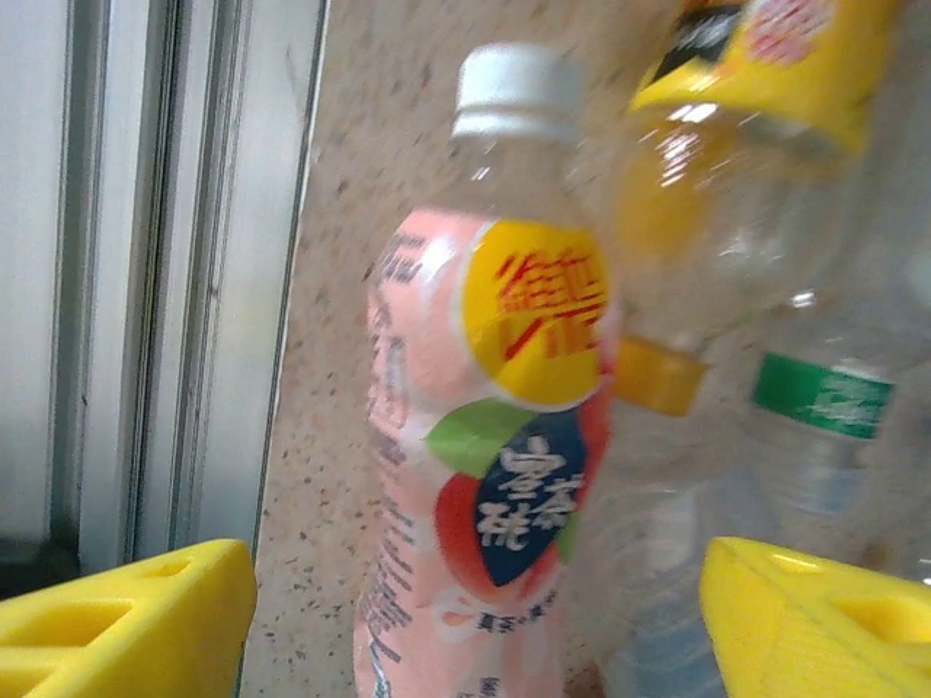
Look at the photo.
How far does the arm still need to advance before the fingertips are even with the pink peach-labelled bottle seen at 488,436?
Answer: approximately 1.5 inches
What's the sideways correction so the jaws line up with the pink peach-labelled bottle seen at 488,436?
Answer: right by 0.1 inches
